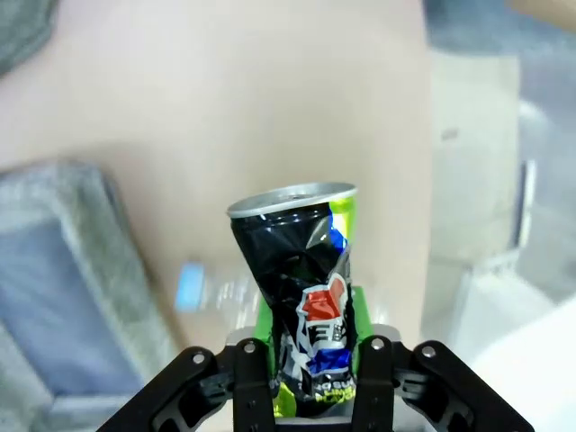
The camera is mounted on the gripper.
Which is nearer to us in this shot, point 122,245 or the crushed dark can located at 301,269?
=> the crushed dark can located at 301,269
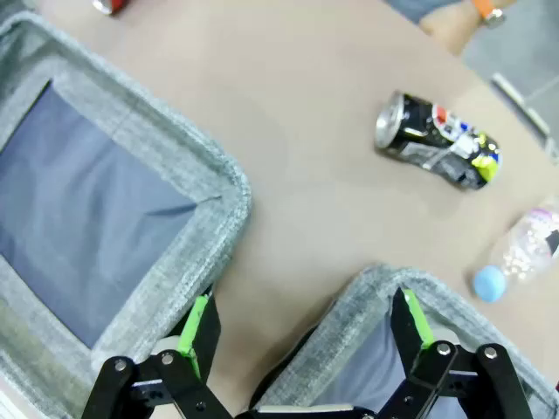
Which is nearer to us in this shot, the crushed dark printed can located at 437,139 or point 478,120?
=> the crushed dark printed can located at 437,139
